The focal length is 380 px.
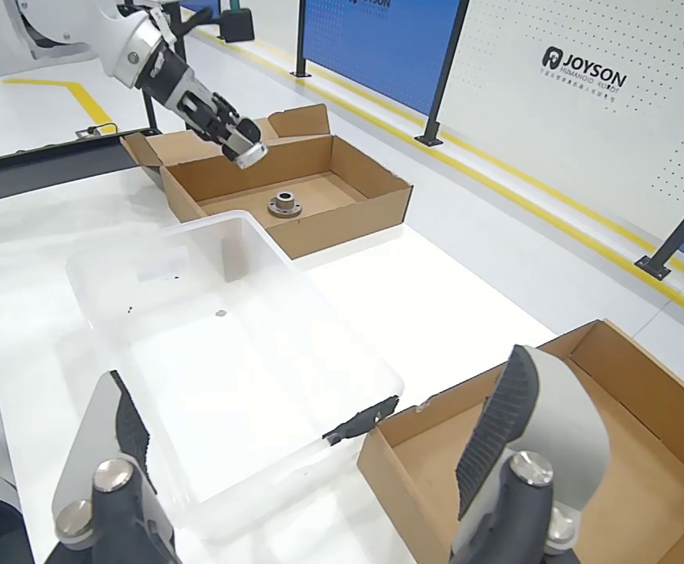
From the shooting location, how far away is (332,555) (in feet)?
0.904

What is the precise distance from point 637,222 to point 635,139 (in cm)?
38.7

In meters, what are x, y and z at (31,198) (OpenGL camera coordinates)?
(-0.513, 0.137, -0.613)

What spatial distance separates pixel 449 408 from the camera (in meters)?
0.360

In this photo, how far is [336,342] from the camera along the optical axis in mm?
361

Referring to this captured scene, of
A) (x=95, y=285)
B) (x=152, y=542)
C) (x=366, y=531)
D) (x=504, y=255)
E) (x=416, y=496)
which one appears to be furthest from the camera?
(x=504, y=255)

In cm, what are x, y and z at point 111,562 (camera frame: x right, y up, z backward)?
(-4.0, -4.9, -5.8)

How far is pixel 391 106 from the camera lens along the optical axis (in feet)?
8.854

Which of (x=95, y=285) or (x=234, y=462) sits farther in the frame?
(x=95, y=285)

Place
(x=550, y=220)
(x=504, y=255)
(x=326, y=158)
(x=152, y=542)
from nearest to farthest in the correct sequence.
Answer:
(x=152, y=542) → (x=326, y=158) → (x=504, y=255) → (x=550, y=220)

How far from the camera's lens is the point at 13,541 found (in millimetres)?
514

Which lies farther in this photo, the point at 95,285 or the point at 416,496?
the point at 95,285

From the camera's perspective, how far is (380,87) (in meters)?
2.614

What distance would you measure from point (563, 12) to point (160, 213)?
2045mm

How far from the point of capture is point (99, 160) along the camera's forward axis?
1.321 meters

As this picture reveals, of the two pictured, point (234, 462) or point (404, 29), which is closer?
point (234, 462)

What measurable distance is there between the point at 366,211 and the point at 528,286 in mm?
1324

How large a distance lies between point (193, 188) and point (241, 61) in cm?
333.9

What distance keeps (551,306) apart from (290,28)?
2756mm

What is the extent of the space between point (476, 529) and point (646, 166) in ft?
7.303

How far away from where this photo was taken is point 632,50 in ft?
5.424

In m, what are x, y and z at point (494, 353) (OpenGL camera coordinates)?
(0.185, -0.093, -0.463)

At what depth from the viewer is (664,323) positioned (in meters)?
1.600
